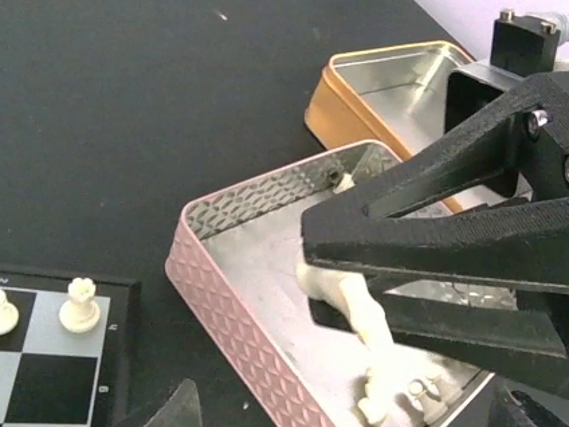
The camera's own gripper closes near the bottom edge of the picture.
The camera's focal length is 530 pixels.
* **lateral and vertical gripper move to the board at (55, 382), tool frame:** Left: 5 inches / down: 3 inches.
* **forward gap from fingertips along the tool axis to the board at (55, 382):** 4 inches.
